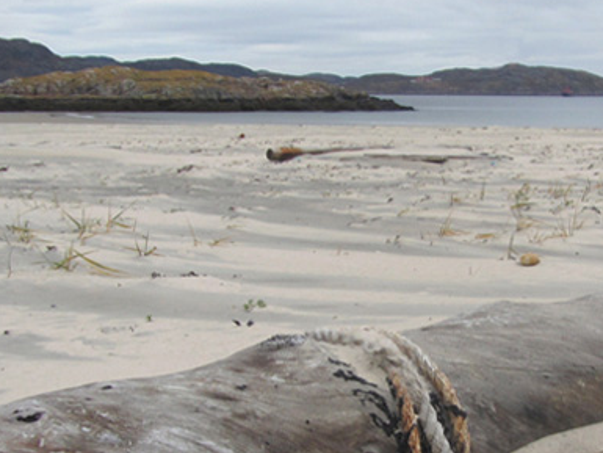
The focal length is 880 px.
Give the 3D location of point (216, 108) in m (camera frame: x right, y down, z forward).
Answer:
(-4.12, -5.82, 47.26)

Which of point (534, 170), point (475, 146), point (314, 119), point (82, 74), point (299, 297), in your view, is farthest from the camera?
point (82, 74)

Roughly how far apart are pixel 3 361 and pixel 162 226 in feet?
10.9

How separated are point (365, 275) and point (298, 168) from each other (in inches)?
254

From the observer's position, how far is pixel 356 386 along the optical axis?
219 centimetres

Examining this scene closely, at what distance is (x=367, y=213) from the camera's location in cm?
758

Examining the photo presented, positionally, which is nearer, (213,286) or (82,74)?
(213,286)

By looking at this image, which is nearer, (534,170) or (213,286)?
(213,286)

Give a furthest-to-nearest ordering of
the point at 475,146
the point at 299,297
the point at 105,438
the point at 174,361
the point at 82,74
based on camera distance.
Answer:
the point at 82,74 > the point at 475,146 > the point at 299,297 > the point at 174,361 > the point at 105,438

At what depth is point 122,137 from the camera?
19018mm

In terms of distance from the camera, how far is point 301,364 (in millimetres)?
2281

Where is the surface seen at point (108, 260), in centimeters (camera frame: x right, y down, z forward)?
(-115, 23, 562)

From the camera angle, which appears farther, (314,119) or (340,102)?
(340,102)

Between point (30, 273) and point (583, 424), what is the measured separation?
3639mm

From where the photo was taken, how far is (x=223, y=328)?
4.15 meters

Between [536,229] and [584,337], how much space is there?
3977 mm

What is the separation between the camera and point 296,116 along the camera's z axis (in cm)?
4149

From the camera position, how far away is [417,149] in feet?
47.6

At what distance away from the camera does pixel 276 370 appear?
227cm

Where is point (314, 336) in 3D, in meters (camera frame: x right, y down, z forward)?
(0.03, 0.30, 2.40)

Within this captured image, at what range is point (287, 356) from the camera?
233 cm

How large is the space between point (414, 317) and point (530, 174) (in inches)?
272

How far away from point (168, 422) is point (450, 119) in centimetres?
3830
